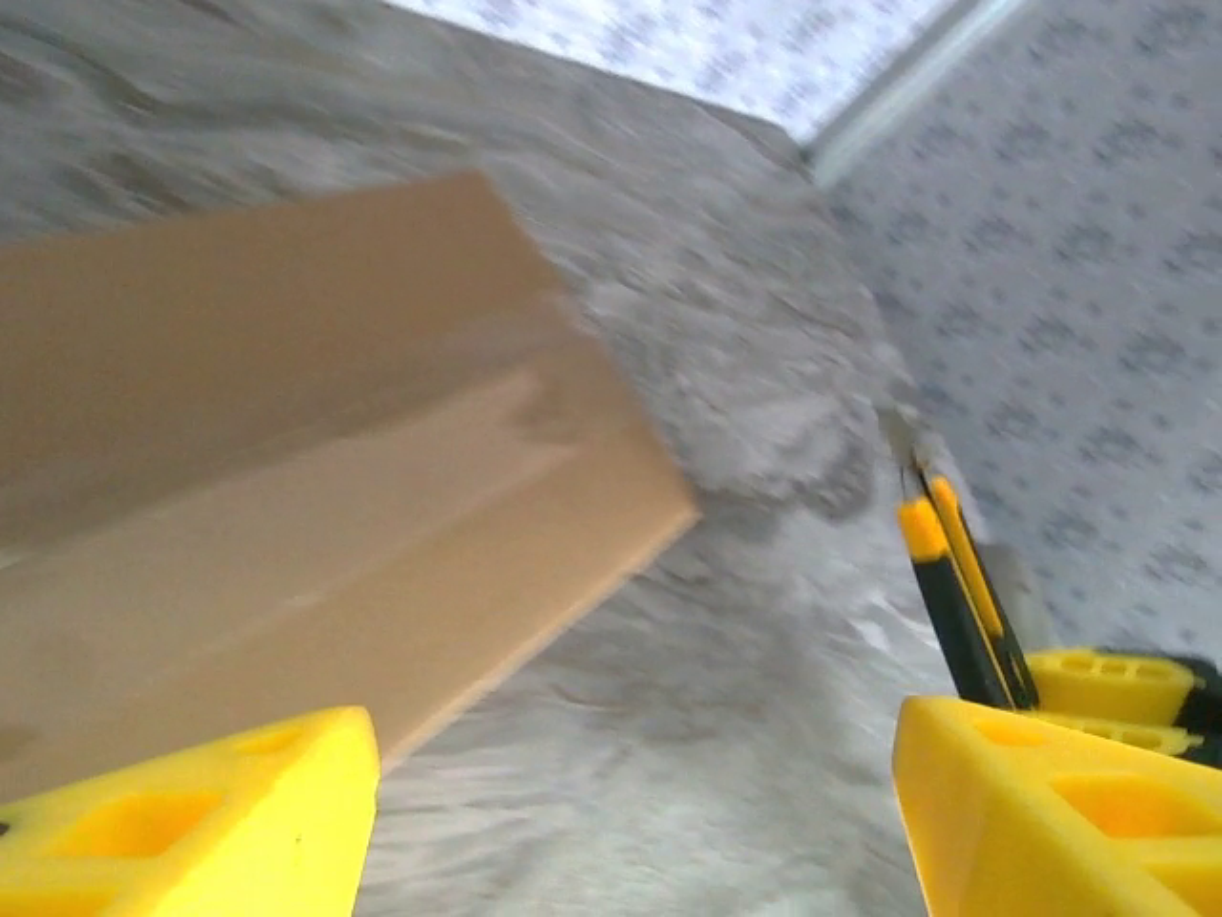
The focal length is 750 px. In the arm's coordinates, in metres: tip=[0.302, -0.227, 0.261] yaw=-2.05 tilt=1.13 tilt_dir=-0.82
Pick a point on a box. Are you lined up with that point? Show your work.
Box: at (325, 463)
Going straight down, the gripper lands at: (225, 866)
Error right in the image ≈ -0.030 m (measured in the arm's xy plane; from this camera angle, the point appears right of the landing spot)
Error up in the image ≈ 0.070 m
Image right, in the arm's axes = (cos(yaw), sin(yaw)) = (cos(-2.05), sin(-2.05)) = (-0.461, -0.887)
Image up, in the arm's axes = (-sin(yaw), cos(yaw)) = (0.887, -0.461)
Move = error right × image right + error up × image up = -0.030 × (-0.461, -0.887) + 0.070 × (0.887, -0.461) = (0.076, -0.006) m
Goal = tip + move = (0.302, -0.227) + (0.076, -0.006) = (0.378, -0.233) m
Distance to move = √(0.076² + (-0.006)²) = 0.076 m
Lined up (within 0.02 m)? 0.076 ≥ 0.02, so no
